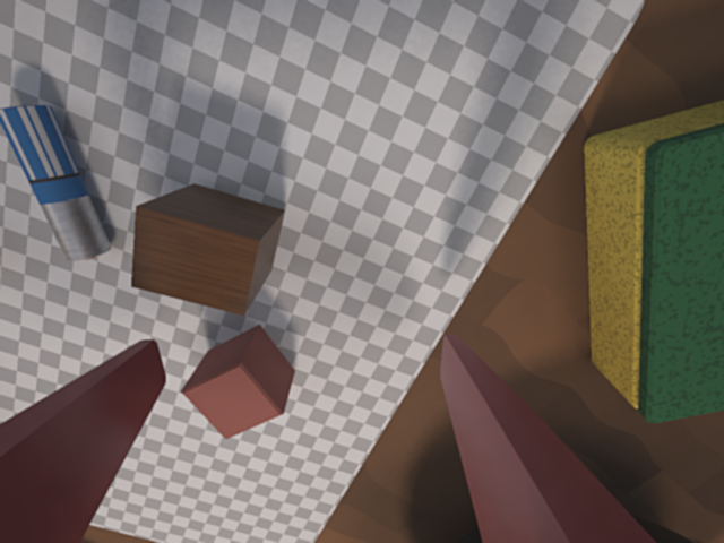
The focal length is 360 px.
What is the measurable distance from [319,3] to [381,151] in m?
0.047

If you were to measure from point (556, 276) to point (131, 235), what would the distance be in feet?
0.548

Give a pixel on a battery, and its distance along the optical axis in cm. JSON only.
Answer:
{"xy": [54, 180], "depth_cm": 11.8}

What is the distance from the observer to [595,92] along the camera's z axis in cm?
11.9

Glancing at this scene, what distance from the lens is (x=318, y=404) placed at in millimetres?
171

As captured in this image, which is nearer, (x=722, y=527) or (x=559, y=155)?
(x=559, y=155)

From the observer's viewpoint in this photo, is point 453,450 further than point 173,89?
Yes

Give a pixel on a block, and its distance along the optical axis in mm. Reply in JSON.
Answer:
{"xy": [205, 247], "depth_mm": 102}

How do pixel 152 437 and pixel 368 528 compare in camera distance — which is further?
pixel 368 528

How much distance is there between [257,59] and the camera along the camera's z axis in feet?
0.380

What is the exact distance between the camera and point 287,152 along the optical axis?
0.416ft

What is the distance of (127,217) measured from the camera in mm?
136

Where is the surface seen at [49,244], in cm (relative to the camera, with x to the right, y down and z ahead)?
(-12.1, -1.0, 14.1)

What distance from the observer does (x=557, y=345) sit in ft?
0.519

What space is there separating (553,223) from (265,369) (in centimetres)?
12.4

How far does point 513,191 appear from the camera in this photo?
13.2 centimetres

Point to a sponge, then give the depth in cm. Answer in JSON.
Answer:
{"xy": [658, 261], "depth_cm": 10.4}

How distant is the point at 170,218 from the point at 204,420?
0.386 ft

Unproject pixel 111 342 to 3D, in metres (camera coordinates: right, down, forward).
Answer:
(-0.109, 0.031, 0.158)

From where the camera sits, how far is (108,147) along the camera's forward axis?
0.126 metres
